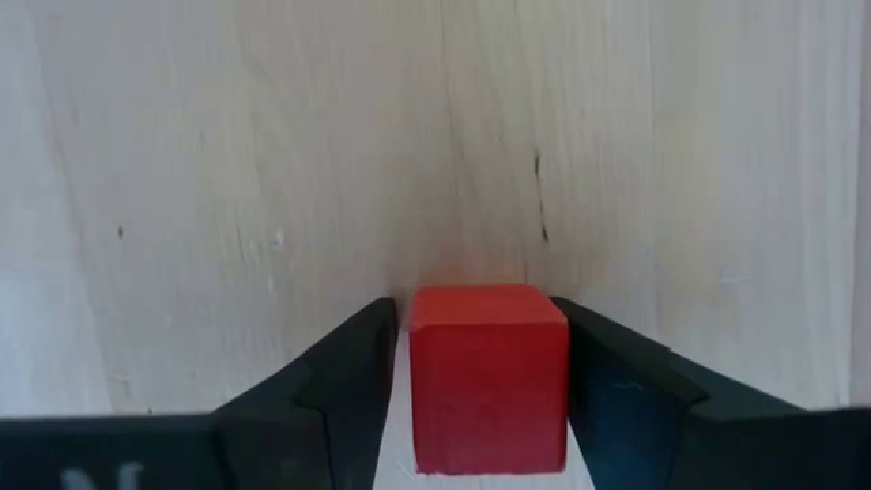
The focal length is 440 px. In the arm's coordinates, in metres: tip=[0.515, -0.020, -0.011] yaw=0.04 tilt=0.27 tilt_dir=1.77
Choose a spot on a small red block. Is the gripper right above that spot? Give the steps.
Small red block: at (487, 374)
Going straight down, the gripper lands at: (478, 316)
Error right in the image ≈ 0.000 m
Error up in the image ≈ -0.002 m
Image right, in the arm's axes = (cos(yaw), sin(yaw)) = (cos(0.04), sin(0.04)) = (0.999, 0.040)
Image up, in the arm's axes = (-sin(yaw), cos(yaw)) = (-0.040, 0.999)
Move = error right * image right + error up * image up = 0.000 * (0.999, 0.040) + (-0.002) * (-0.040, 0.999) = (0.000, -0.002) m
Target = tip + move = (0.515, -0.020) + (0.000, -0.002) = (0.515, -0.022) m
Distance to move = sqrt(0.000^2 + (-0.002)^2) = 0.002 m
Lined up (within 0.02 m)? 0.002 < 0.02, so yes
